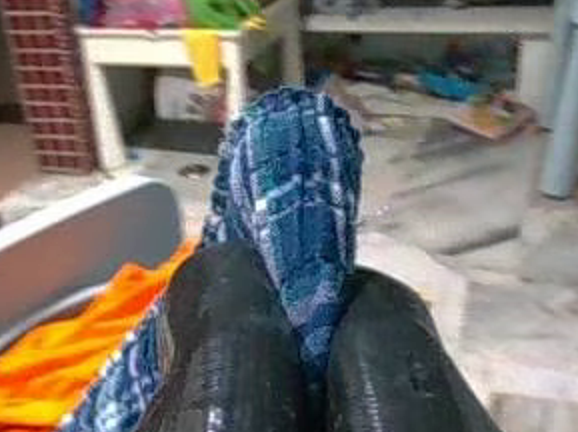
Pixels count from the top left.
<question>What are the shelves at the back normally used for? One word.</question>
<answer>Storage</answer>
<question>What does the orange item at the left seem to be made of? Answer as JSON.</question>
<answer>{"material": "fabric"}</answer>
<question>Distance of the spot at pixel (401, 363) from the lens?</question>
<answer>approximately 70 mm</answer>
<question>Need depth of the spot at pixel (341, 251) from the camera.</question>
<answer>approximately 85 mm</answer>
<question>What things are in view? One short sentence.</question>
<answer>A black gripper holds a blue plaid cloth, with orange fabric, a pale table, shelves and a reddish tiled pillar around it.</answer>
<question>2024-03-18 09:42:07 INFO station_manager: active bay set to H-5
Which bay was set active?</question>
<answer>Bay H-5</answer>
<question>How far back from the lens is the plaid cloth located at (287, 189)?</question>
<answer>approximately 89 mm</answer>
